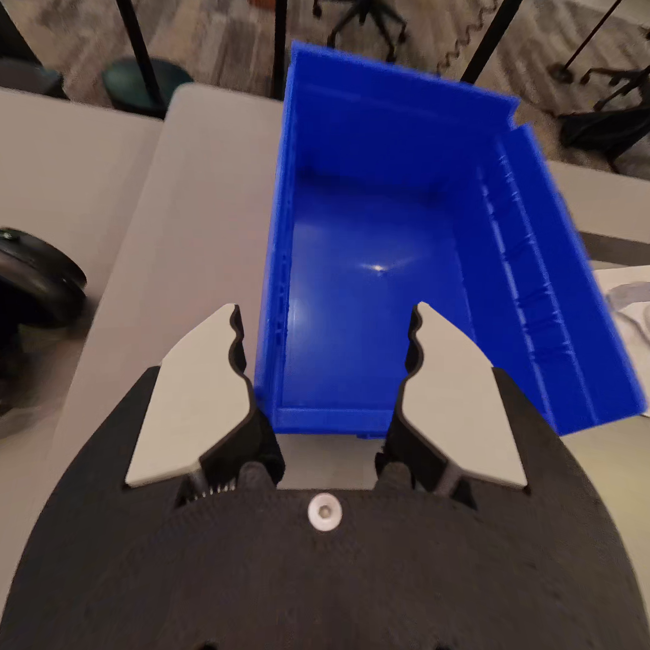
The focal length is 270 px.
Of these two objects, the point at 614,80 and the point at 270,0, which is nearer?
the point at 270,0

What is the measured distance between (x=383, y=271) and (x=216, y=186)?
0.192 m

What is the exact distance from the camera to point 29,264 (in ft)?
0.636

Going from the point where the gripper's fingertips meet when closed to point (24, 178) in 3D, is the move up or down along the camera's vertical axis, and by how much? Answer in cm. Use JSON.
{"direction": "up", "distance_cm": 14.5}

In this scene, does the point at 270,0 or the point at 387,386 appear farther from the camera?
the point at 270,0

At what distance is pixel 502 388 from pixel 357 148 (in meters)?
0.288

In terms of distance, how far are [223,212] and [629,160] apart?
3.074 metres

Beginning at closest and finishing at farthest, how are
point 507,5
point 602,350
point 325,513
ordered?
point 325,513
point 602,350
point 507,5

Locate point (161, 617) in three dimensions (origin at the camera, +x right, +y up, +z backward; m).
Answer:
(-0.023, -0.041, -0.038)

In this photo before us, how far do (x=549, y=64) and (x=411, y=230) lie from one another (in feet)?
11.391

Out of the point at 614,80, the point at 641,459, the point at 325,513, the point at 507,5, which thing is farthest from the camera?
the point at 614,80

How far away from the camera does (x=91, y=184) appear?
30.4 cm

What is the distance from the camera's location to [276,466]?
187 mm

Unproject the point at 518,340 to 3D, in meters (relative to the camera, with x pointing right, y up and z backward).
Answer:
(0.158, -0.012, -0.222)

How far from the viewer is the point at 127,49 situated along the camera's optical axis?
54.21 inches

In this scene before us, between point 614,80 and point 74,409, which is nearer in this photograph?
point 74,409

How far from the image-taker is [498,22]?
129.9 centimetres

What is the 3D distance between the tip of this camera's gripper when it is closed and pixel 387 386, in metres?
0.122

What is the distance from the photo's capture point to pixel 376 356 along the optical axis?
0.792 feet

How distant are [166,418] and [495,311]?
266 mm

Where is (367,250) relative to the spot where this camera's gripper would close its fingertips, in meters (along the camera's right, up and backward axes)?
(0.043, 0.067, -0.140)

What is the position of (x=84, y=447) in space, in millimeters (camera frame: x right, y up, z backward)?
(-56, -28, -63)

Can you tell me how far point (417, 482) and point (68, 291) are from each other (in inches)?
10.69

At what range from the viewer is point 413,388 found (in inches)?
3.09

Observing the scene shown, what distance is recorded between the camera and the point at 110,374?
0.198 meters

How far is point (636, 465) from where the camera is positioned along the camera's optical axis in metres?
0.251

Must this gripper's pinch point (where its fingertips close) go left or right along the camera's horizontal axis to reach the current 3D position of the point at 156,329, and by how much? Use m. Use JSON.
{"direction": "left", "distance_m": 0.134}
